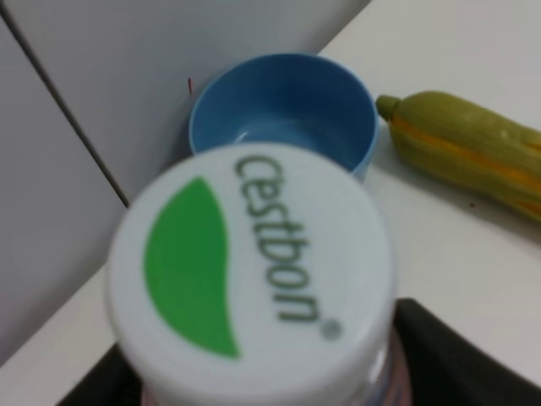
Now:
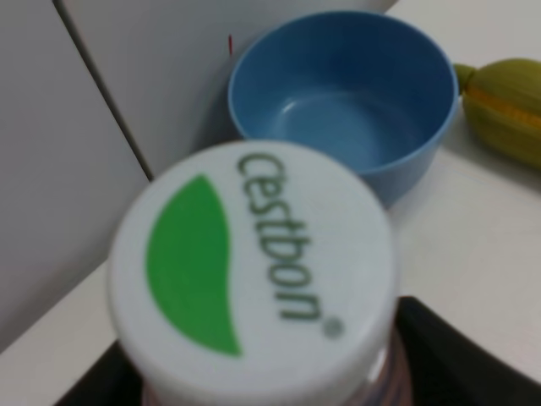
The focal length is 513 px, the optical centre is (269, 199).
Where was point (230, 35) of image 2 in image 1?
[189, 78]
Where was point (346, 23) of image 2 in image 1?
[288, 64]
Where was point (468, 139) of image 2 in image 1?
[397, 158]
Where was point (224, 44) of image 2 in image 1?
[184, 86]
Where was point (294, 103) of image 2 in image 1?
[249, 130]
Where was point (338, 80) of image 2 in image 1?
[286, 110]
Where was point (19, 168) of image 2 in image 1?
[14, 204]
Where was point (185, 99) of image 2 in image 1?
[152, 134]
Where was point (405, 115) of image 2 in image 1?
[342, 139]
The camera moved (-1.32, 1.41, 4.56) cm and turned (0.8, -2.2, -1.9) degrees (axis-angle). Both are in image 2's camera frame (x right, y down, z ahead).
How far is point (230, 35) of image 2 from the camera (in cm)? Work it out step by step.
Same point in image 1: (189, 78)
Lens distortion: small
With the camera's turn undone = (189, 78) rotated by (-0.8, 2.2, 1.9) degrees = (213, 84)
Shift in y = 84 - 35 = 49 px
Pixels from centre = 84 - 199 = -115 px
Depth = (focal length * move down - pixels from centre * move ahead) / shift = (513 * 1.41 - (-115) * 4.56) / 49 = (723.33 - (-524.4)) / 49 = 1247.73 / 49 = 25.5 cm
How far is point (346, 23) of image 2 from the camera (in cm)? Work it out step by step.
Same point in image 1: (288, 64)
Lens distortion: small
With the camera's turn undone = (288, 64) rotated by (-0.8, 2.2, 1.9) degrees = (312, 72)
Shift in y = 72 - 23 = 49 px
Pixels from centre = 72 - 199 = -127 px
Depth = (focal length * move down - pixels from centre * move ahead) / shift = (513 * 1.41 - (-127) * 4.56) / 49 = (723.33 - (-579.12)) / 49 = 1302.45 / 49 = 26.6 cm
